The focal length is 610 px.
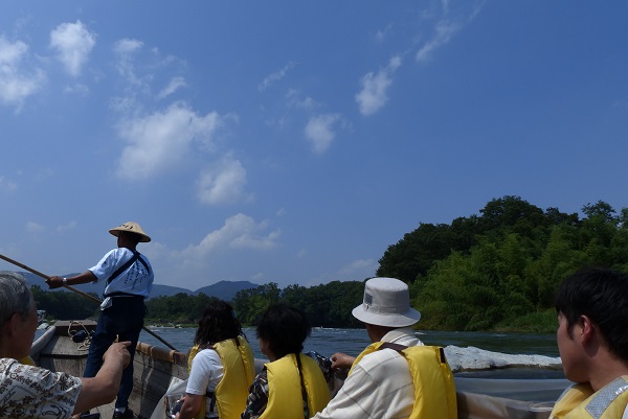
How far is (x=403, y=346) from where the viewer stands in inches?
87.8

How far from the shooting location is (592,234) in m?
32.4

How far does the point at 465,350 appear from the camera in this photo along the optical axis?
19.9 feet

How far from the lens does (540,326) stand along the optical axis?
1144 inches

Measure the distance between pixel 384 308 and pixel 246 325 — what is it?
48.7m

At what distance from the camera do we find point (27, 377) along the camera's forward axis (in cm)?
175

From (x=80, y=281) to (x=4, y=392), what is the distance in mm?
3036

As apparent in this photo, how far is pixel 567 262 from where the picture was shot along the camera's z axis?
30922 millimetres

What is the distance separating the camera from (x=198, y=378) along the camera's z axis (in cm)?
320

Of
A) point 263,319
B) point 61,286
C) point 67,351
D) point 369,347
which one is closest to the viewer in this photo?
point 369,347

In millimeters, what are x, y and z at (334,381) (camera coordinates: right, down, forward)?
(106, 896, 3160)

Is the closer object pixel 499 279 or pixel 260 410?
pixel 260 410

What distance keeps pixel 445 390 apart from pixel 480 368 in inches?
142

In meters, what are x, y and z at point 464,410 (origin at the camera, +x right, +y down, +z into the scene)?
(0.58, 0.77, 2.33)

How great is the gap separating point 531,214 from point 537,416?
51151 mm

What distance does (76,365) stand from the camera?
19.6 feet

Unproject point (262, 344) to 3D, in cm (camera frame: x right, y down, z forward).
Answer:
(-24, 63, 283)

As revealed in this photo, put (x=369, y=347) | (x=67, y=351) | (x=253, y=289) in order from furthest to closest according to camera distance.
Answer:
(x=253, y=289) → (x=67, y=351) → (x=369, y=347)

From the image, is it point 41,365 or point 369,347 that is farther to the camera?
point 41,365

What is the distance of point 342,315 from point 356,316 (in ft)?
180

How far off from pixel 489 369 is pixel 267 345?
342 cm

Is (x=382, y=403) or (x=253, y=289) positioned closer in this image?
(x=382, y=403)

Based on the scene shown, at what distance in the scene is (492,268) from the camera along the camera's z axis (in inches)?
1383
